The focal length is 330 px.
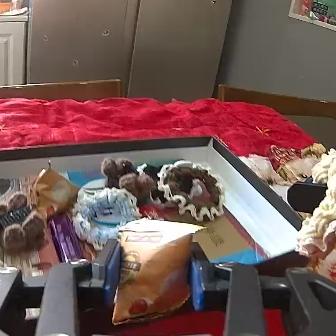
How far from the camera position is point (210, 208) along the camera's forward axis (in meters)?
0.337

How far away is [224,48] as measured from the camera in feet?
5.295

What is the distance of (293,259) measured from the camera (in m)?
0.275

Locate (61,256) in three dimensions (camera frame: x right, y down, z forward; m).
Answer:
(-0.087, 0.072, 0.251)

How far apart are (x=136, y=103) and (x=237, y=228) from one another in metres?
0.336

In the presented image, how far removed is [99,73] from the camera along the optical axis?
1.351m

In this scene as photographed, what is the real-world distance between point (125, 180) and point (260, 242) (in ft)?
0.496

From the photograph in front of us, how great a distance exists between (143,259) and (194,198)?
0.219 meters

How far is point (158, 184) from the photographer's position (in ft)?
1.095

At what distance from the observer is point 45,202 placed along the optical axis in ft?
0.949

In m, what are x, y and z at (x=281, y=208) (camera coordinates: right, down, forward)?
(0.123, 0.044, 0.336)

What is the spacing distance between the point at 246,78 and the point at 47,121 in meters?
1.238

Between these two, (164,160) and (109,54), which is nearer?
(164,160)

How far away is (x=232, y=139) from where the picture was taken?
1.754ft

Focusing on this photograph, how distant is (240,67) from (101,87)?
1.076m

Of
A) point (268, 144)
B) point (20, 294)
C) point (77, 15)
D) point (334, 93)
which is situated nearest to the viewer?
point (20, 294)

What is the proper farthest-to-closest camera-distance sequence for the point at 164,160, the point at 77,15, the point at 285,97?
the point at 77,15
the point at 285,97
the point at 164,160

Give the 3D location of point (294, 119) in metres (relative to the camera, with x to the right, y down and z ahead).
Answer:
(0.310, -0.117, 0.748)

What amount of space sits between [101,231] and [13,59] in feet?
4.992

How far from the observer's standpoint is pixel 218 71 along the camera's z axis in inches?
66.16

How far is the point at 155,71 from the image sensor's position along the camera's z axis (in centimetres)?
145.1

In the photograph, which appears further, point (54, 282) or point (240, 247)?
point (240, 247)

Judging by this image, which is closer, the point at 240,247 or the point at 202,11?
the point at 240,247
